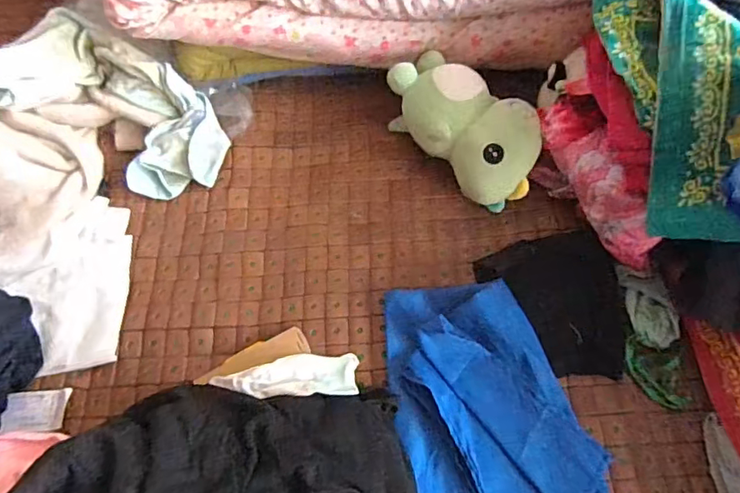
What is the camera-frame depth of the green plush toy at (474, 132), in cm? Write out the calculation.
Edges: (386, 74), (534, 165)
Physical size across the line of sight ≈ 26.0 cm
Apparent size = √((534 - 386)² + (165 - 74)²) = 174 px
Focal length ≈ 540 px
Distance from the camera = focal length × physical size / apparent size = 540 × 26.0 / 174 = 80.7 cm
